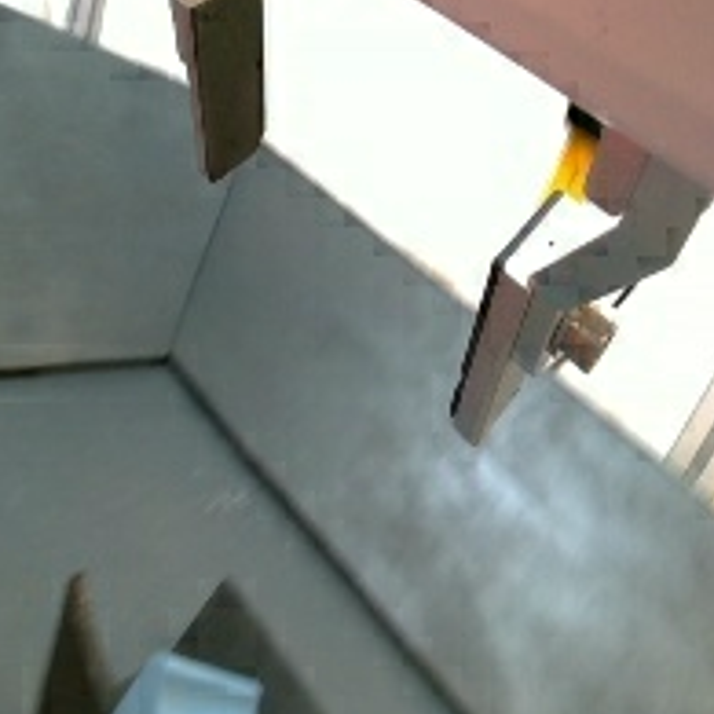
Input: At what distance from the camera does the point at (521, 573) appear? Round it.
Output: Estimated at 40 cm.
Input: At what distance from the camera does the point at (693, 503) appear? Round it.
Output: Estimated at 42 cm.
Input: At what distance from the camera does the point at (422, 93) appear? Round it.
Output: Estimated at 62 cm.
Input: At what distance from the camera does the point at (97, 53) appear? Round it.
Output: Estimated at 47 cm.
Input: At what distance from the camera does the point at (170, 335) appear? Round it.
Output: Estimated at 50 cm.
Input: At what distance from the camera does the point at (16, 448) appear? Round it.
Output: Estimated at 34 cm.
